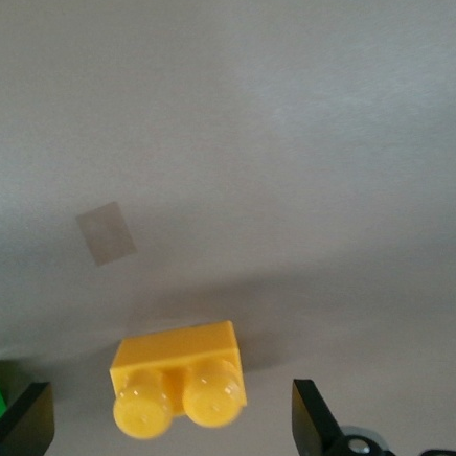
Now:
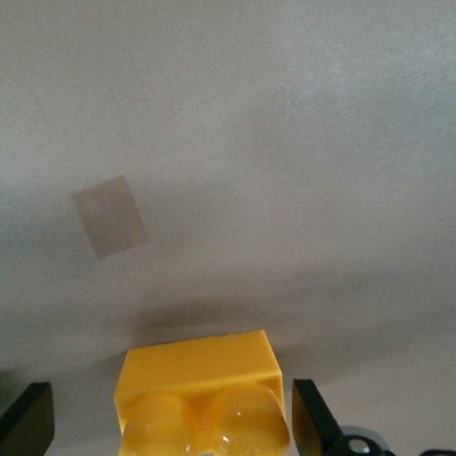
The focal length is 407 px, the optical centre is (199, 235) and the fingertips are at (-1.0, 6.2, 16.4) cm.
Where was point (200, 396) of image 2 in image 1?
[175, 369]
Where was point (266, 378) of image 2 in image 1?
[225, 354]
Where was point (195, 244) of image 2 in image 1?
[173, 253]
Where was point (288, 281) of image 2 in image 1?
[249, 281]
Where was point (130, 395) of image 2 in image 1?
[122, 369]
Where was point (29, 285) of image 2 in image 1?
[44, 288]
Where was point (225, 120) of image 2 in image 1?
[193, 156]
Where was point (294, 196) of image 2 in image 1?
[250, 213]
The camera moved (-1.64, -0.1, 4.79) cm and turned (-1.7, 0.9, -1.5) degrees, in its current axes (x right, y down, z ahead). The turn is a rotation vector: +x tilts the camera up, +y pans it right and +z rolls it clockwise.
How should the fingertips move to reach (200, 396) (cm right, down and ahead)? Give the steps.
Same point in image 1: (175, 369)
Lens distortion: small
Corrected for the turn = (175, 369) rotated by (1.7, -0.9, 1.5) degrees = (166, 355)
Parallax in y = 355 - 396 = -41 px
Pixels from centre = 355 - 235 = 120 px
Depth = (focal length * move down - pixels from centre * move ahead) / parallax = (407 * (-0.1) - 120 * 4.79) / (-41) = (-40.7 - 574.8) / (-41) = -615.5 / (-41) = 15.0 cm
Right of the camera = (x - centre x) * depth / focal length = (200 - 199) * 15.0 / 407 = 0.0 cm
Down from the camera = (y - centre y) * depth / focal length = (396 - 235) * 15.0 / 407 = 5.9 cm
Offset = (right, down, depth) - fingertips = (0.0, 5.9, 15.0) - (-1.0, 6.2, 16.4) = (1.0, -0.3, -1.4) cm
Would closing now pinch that exact spot? yes
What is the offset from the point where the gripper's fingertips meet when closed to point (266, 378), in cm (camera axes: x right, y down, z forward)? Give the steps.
Same point in image 1: (225, 354)
Lens distortion: small
Corrected for the turn = (225, 354) rotated by (1.7, -0.9, 1.5) degrees = (215, 341)
Parallax in x = 215 - 266 = -51 px
Pixels from centre = 215 - 199 = 16 px
Depth = (focal length * move right - pixels from centre * move ahead) / parallax = (407 * (-1.64) - 16 * 4.79) / (-51) = (-667.48 - 76.64) / (-51) = -744.12 / (-51) = 14.6 cm
Right of the camera = (x - centre x) * depth / focal length = (266 - 199) * 14.6 / 407 = 2.4 cm
Down from the camera = (y - centre y) * depth / focal length = (378 - 235) * 14.6 / 407 = 5.1 cm
Offset = (right, down, depth) - fingertips = (2.4, 5.1, 14.6) - (-1.0, 6.2, 16.4) = (3.4, -1.1, -1.8) cm
Would closing now pinch that exact spot? maybe
